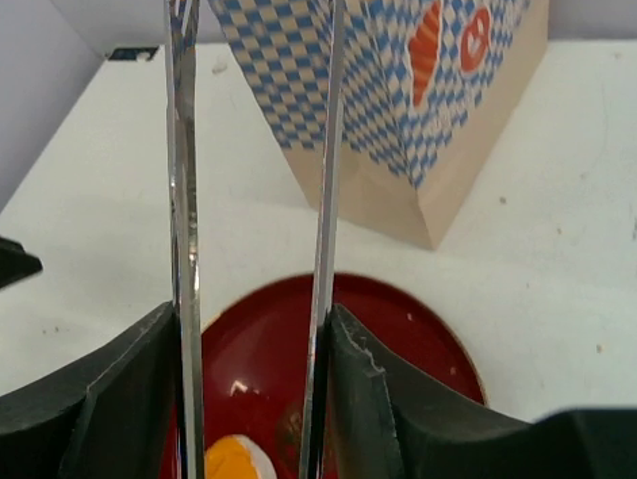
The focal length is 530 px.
**distance from camera to pixel (x=380, y=416)?
(A) 2.4 cm
(B) 5.3 cm
(C) 7.7 cm
(D) 3.6 cm**
(C) 7.7 cm

**depth of pixel (x=211, y=87) relative to pixel (x=348, y=356), how much more
(A) 33.7 cm
(B) 261.9 cm
(C) 132.3 cm
(D) 66.8 cm**
(D) 66.8 cm

**Which object has the greater depth, pixel (x=564, y=256) or pixel (x=254, y=115)?
(A) pixel (x=564, y=256)
(B) pixel (x=254, y=115)**
(B) pixel (x=254, y=115)

**For pixel (x=451, y=379) and pixel (x=217, y=165), whose distance to the camera is larger?
(A) pixel (x=217, y=165)
(B) pixel (x=451, y=379)**
(A) pixel (x=217, y=165)

**Measure the straight-line distance from pixel (x=217, y=165) to pixel (x=451, y=379).
(A) 39.9 cm
(B) 24.4 cm**
(A) 39.9 cm

